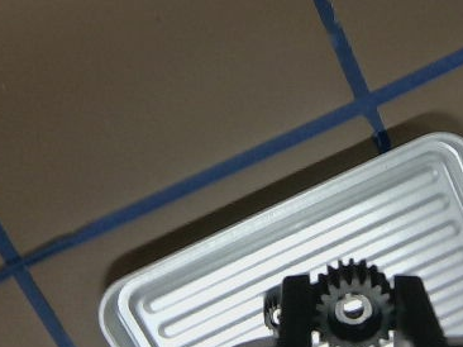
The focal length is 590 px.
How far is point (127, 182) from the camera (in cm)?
36.1
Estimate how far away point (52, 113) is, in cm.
35.0
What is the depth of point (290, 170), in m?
0.368
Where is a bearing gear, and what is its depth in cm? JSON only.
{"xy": [352, 294], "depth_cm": 14.6}
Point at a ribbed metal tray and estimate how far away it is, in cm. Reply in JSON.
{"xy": [414, 212], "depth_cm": 37.7}
